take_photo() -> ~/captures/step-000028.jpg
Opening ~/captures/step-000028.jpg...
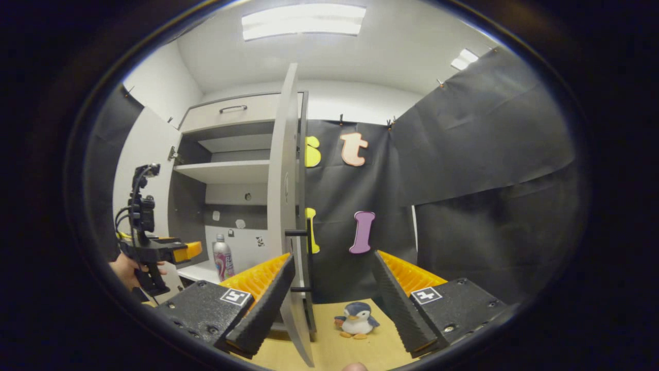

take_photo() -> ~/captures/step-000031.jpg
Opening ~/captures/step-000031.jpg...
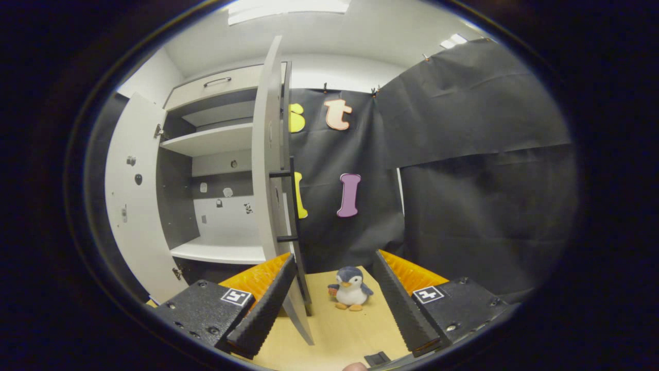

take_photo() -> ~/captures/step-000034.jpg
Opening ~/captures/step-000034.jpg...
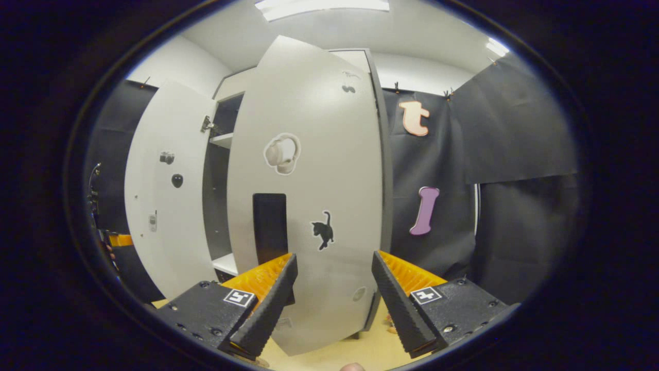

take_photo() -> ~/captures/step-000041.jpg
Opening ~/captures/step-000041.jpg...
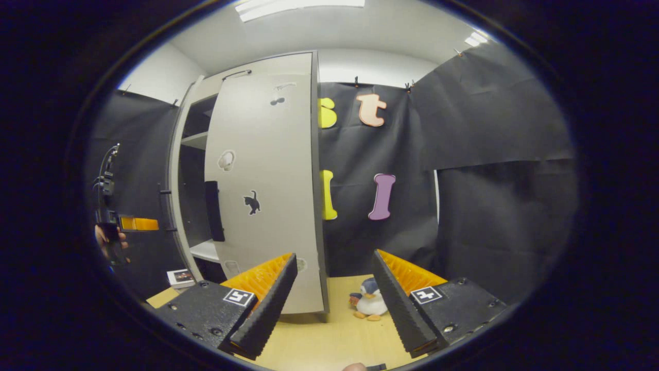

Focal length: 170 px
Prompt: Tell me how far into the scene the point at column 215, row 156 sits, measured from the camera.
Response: approx. 0.341 meters

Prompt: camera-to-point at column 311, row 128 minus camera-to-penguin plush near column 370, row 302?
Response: approx. -0.117 meters

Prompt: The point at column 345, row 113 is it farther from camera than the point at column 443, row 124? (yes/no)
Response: yes

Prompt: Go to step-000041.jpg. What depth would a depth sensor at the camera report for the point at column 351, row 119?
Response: approx. 0.895 meters

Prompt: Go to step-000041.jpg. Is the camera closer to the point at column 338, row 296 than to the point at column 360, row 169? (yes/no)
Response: yes

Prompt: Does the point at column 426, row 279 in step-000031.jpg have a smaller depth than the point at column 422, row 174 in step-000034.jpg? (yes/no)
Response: yes

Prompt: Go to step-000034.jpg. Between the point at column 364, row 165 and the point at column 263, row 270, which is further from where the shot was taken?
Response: the point at column 364, row 165

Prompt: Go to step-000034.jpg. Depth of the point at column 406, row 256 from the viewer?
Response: approx. 0.786 meters

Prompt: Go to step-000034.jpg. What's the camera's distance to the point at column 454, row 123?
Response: approx. 0.721 meters

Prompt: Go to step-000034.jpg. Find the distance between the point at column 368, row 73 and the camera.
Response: approx. 0.320 meters

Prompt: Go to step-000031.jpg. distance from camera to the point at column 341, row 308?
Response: approx. 0.538 meters

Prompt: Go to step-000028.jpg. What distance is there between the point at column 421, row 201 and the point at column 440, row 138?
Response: approx. 0.385 meters

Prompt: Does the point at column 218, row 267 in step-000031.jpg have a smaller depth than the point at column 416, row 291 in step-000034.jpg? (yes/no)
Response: no

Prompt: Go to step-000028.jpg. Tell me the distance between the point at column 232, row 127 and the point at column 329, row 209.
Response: approx. 0.711 meters

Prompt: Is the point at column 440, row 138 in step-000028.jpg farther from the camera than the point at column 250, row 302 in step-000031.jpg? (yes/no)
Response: yes

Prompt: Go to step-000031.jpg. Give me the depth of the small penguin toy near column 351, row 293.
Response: approx. 0.544 meters

